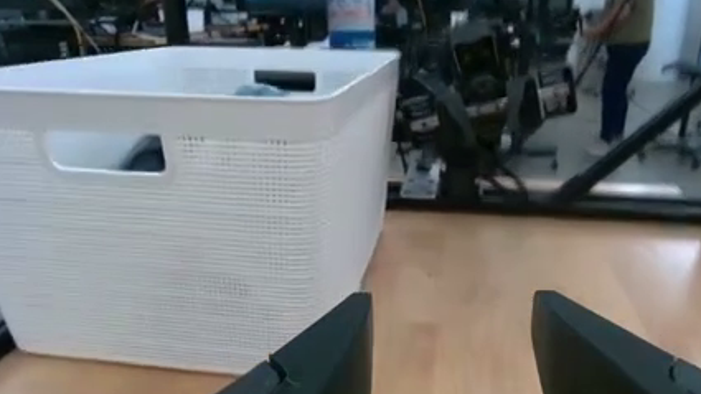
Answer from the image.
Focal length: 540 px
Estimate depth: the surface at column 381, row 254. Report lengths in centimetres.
61.6 cm

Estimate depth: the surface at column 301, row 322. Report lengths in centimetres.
37.7 cm

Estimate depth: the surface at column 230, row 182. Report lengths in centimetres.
34.1 cm

